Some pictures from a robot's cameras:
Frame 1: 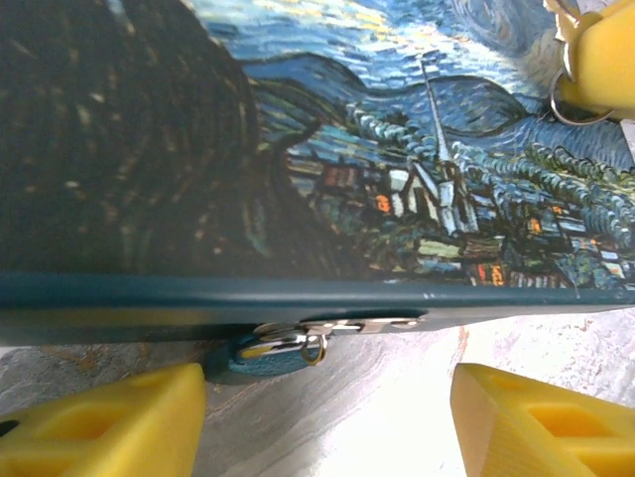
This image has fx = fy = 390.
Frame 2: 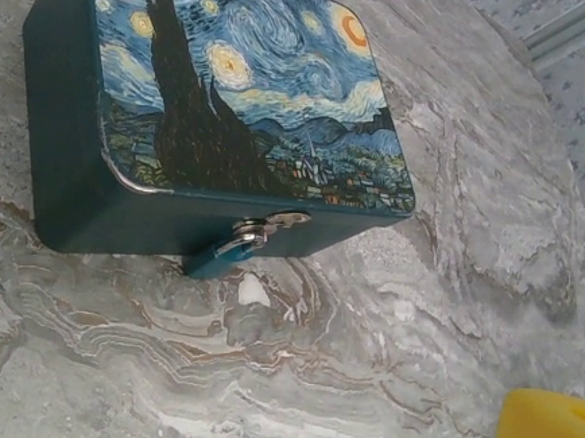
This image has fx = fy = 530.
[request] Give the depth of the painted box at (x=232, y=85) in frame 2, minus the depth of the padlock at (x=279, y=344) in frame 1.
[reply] 135 millimeters
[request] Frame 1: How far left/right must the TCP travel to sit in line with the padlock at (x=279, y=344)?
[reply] left 10 millimeters
